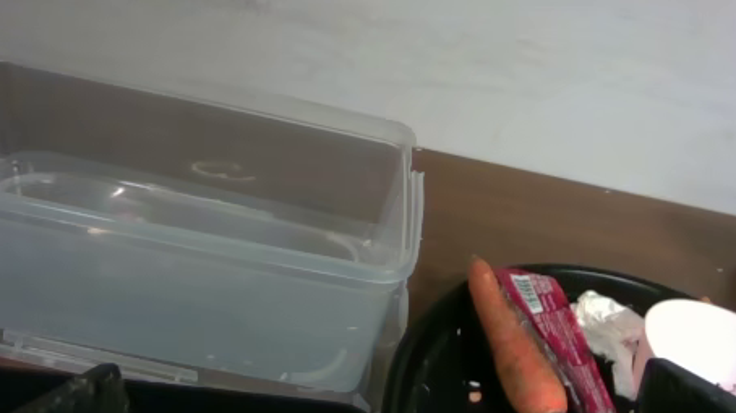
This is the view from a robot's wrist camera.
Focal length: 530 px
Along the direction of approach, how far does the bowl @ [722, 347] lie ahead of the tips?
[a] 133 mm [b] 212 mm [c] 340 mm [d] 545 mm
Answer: [b] 212 mm
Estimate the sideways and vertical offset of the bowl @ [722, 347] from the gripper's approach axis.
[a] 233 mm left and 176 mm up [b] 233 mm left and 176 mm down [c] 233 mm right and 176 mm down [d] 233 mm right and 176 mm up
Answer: [c] 233 mm right and 176 mm down
